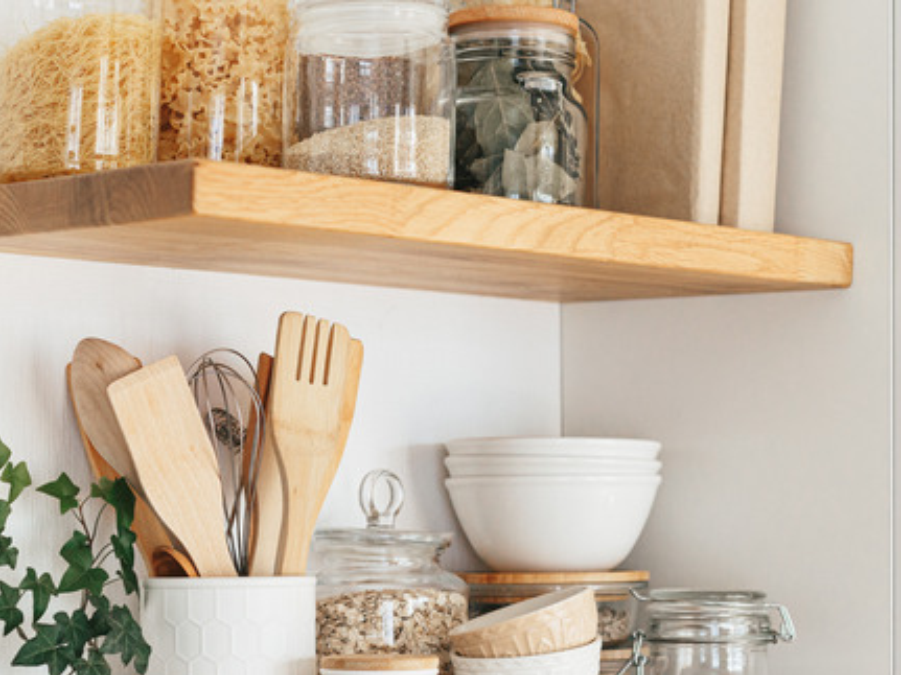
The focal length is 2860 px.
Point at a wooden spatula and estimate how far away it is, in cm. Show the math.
Position in the image: (306, 423)
Opposite edges: (295, 573), (314, 318)
Size in pixels = √((314 - 295)² + (573 - 318)²) = 256 px
Actual size ≈ 17.5 cm
Depth = focal length · actual size / size in pixels = 2860 · 17.5 / 256 = 195.5 cm
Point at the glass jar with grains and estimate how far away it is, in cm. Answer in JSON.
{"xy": [389, 596], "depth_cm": 198.7}
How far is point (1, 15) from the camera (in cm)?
185.9
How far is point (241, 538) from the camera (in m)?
1.981
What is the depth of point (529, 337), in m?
2.274
